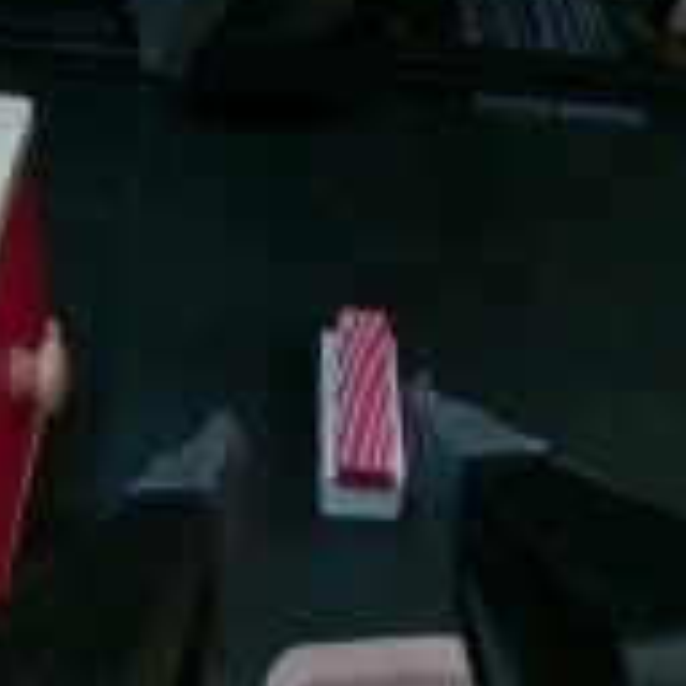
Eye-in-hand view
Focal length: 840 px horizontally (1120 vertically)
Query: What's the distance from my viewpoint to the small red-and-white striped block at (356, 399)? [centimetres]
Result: 38.6 cm.
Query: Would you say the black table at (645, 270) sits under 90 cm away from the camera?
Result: Yes.
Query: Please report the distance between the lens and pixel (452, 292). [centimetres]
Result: 47.3 cm.
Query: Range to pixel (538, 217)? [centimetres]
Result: 52.2 cm.
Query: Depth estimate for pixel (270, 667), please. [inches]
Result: 13.1 in.
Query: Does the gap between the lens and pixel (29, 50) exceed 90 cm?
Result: No.
